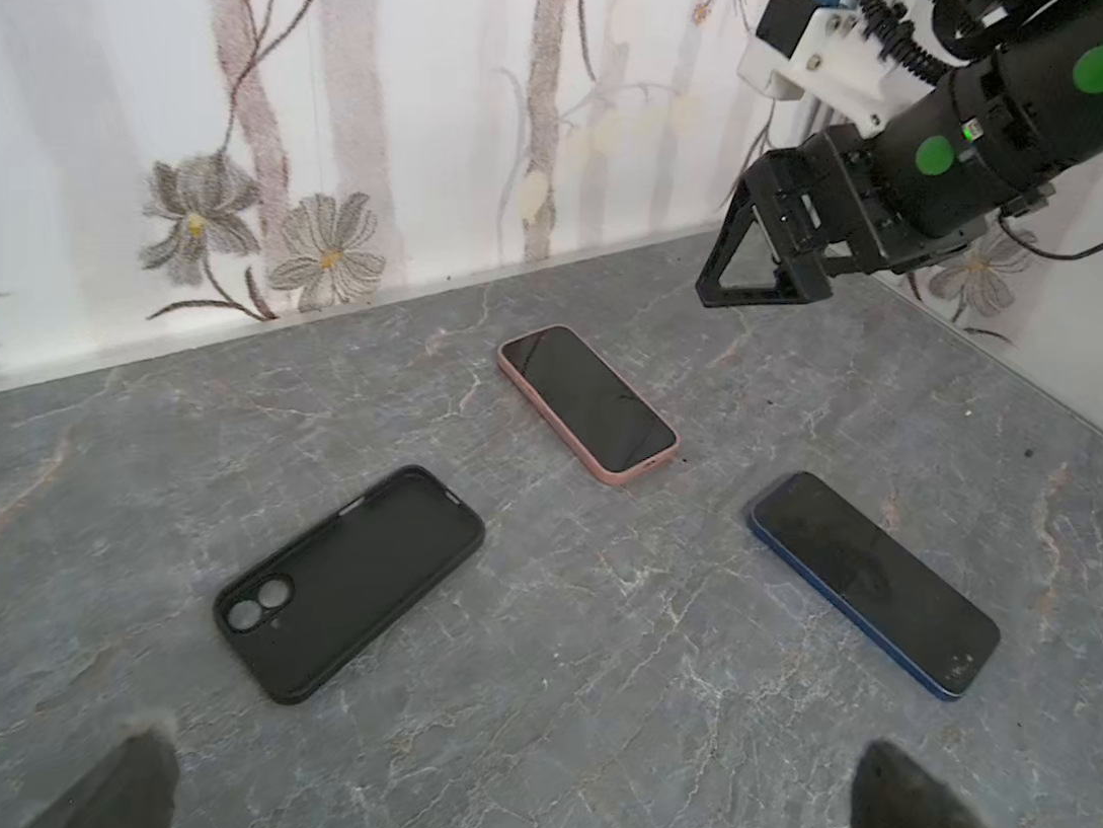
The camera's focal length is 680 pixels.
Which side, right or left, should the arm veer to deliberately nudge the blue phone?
right
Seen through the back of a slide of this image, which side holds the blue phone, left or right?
left
